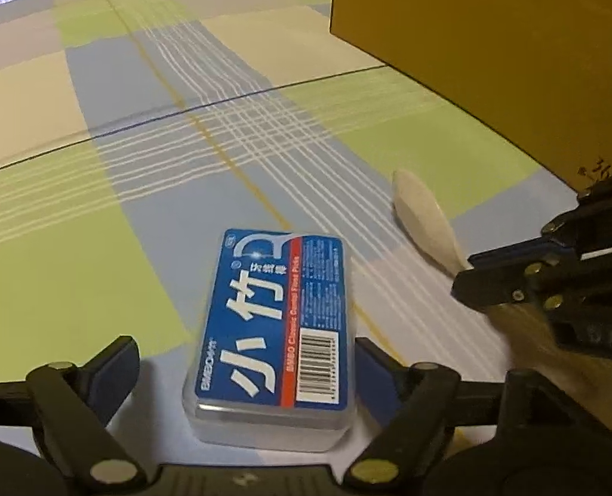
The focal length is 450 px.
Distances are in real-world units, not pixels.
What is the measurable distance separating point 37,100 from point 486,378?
14.07 inches

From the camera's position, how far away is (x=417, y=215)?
0.717 feet

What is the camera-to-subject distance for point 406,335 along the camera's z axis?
0.192 m

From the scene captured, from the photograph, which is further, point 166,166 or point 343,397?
point 166,166

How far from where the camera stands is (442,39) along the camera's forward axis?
1.061ft

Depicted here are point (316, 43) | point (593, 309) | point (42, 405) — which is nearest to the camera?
point (42, 405)

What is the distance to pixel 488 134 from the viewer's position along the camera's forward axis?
12.73 inches

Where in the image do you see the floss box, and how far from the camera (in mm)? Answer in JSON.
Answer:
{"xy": [271, 333], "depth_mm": 141}

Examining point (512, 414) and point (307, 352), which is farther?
point (307, 352)

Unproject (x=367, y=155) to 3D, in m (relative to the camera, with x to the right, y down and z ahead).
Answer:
(0.040, -0.059, 0.282)

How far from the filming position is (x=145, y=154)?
25.8 centimetres

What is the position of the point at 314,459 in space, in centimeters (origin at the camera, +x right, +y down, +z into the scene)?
(0.5, 7.5, 14.6)

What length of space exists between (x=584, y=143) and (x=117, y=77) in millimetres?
362

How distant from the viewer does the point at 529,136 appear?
0.300 metres

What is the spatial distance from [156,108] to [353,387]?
9.75 inches

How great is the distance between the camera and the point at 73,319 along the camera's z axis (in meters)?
0.175

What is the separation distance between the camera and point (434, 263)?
0.731 feet

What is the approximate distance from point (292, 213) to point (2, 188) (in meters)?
0.177
